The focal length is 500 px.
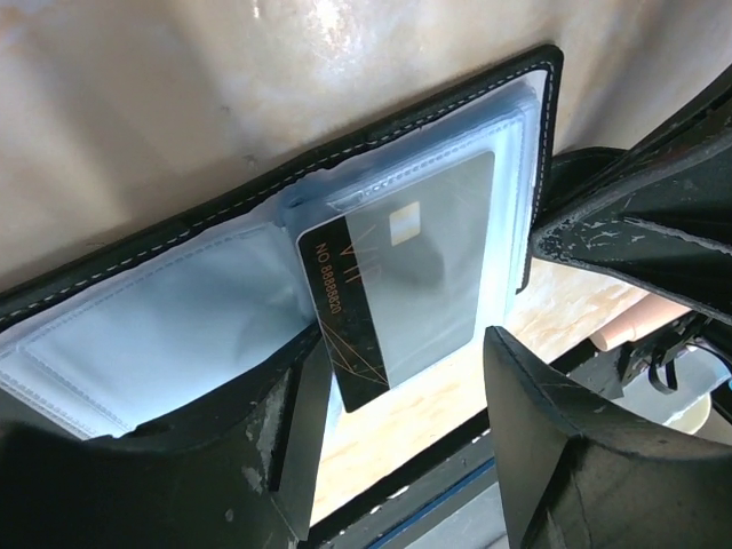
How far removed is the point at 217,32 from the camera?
86mm

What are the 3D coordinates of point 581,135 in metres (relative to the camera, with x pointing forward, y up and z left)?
(0.155, 0.045, -0.070)

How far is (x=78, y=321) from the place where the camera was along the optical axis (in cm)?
10.4

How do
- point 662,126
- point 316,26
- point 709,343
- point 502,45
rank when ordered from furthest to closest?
point 709,343
point 662,126
point 502,45
point 316,26

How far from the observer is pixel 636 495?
0.154 feet

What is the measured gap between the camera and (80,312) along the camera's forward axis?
4.07 inches

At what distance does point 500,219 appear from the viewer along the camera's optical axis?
0.467 feet

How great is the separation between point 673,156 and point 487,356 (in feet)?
0.234

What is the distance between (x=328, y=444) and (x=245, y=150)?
0.489 feet

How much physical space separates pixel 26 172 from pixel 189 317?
43 millimetres

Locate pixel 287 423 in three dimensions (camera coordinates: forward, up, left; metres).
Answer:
(0.094, -0.028, 0.015)

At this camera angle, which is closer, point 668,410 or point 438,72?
point 438,72

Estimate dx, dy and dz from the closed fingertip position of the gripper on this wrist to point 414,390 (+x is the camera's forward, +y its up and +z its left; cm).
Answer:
(7.3, -3.3, -1.0)

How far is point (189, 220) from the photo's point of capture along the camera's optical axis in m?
0.105

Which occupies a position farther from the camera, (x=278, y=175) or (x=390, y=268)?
(x=390, y=268)

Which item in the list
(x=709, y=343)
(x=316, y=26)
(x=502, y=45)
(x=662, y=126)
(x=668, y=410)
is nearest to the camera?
(x=316, y=26)

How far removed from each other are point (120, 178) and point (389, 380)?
105 mm

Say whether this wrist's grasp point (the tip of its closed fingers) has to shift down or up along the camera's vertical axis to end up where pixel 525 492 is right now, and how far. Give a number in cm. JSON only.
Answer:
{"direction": "down", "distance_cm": 2.1}

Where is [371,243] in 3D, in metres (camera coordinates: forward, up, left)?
(0.120, 0.008, -0.001)

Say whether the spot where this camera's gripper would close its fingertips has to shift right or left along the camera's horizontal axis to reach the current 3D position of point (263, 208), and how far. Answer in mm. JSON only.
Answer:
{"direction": "left", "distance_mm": 34}

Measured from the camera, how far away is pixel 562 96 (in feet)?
0.453

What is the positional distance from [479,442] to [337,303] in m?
0.236

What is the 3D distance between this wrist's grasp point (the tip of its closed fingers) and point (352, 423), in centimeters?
7.9

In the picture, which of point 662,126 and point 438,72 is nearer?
point 438,72

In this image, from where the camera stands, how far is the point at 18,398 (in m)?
0.109

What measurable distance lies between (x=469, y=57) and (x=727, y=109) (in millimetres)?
64

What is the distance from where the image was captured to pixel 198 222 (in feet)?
0.344
